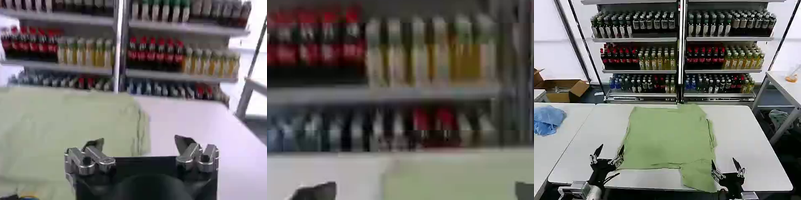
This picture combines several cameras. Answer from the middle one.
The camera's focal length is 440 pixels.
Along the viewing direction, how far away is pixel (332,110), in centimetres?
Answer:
Somewhere near 142.7 centimetres.
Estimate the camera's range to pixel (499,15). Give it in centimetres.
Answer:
133.5 centimetres or so.
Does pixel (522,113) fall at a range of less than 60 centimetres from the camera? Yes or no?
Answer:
no
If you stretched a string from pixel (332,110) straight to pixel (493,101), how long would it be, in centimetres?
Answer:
I'd say 51.1 centimetres.
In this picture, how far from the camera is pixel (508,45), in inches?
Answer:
Looks like 52.2 inches.
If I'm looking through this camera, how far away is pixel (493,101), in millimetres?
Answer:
1386 millimetres, roughly.
